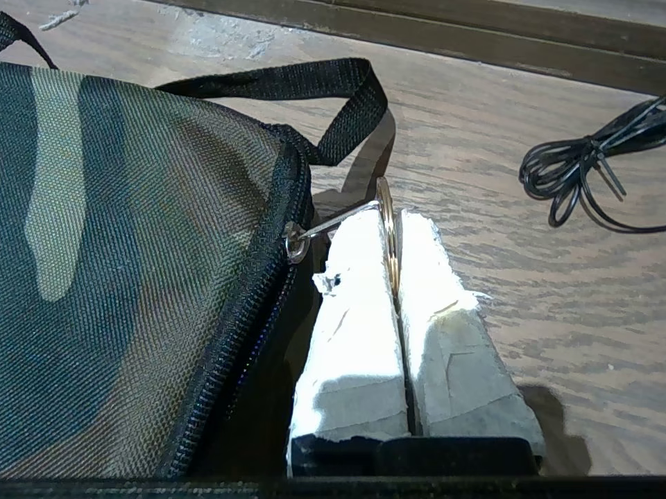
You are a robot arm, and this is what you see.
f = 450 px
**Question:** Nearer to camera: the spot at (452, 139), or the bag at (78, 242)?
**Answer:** the bag at (78, 242)

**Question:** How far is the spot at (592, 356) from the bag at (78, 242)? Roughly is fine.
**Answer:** 28 cm

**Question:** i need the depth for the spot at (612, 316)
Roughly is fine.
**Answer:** 27 cm

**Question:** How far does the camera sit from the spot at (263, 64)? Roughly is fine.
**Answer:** 36 cm

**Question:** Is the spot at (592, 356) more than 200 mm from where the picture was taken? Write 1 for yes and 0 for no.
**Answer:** 1

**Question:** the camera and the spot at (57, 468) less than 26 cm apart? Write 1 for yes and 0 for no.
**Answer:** 1

